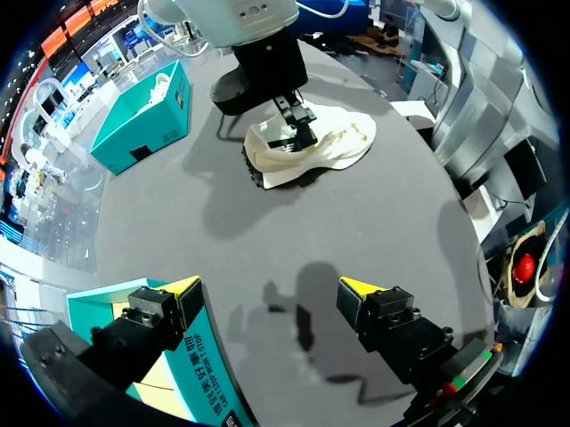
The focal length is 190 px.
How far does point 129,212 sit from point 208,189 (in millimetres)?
249

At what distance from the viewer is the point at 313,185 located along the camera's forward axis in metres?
0.35

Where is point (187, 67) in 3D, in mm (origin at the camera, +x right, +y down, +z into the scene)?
(-503, -809, 728)

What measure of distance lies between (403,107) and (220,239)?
3.522 ft

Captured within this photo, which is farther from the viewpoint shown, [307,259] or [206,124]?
[206,124]

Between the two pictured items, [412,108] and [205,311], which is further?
[412,108]

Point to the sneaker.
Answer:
(312, 150)

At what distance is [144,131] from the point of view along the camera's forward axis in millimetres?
374

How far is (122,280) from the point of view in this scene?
0.31 meters

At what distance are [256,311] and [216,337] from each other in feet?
0.29

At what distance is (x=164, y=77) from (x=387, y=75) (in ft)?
9.26

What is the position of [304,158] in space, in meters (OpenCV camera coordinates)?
(0.045, -0.091, 0.313)

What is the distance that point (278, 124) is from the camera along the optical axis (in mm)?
314

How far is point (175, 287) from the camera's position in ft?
0.28

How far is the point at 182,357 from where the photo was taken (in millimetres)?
158

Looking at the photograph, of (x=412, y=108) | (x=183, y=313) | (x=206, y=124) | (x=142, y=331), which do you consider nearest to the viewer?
(x=142, y=331)

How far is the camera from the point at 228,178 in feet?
1.25

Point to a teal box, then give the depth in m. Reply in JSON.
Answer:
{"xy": [142, 116], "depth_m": 0.332}

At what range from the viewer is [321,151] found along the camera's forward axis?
0.31m
